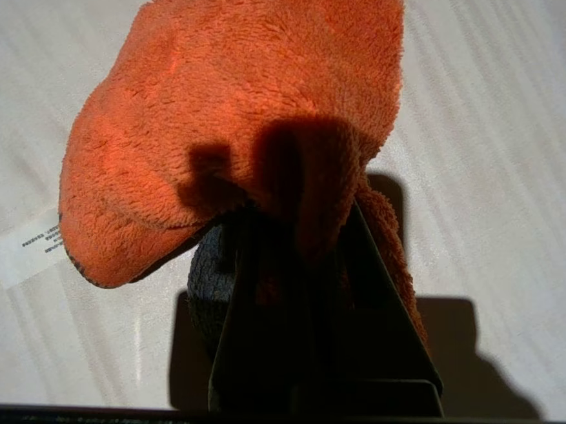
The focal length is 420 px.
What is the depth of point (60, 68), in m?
0.18
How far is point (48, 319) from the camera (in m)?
0.17
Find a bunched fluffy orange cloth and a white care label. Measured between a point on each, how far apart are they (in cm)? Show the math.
Bunched fluffy orange cloth: pixel (237, 108), depth ≈ 9.2 cm
White care label: pixel (24, 252), depth ≈ 17.5 cm
Gap in the image plane ≈ 10.3 cm
Depth gap = 17.5 - 9.2 = 8.3 cm
Straight-line distance = √(gap in the image plane² + depth gap²) = √(10.3² + 8.3²) = 13.2 cm
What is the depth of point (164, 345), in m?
0.17
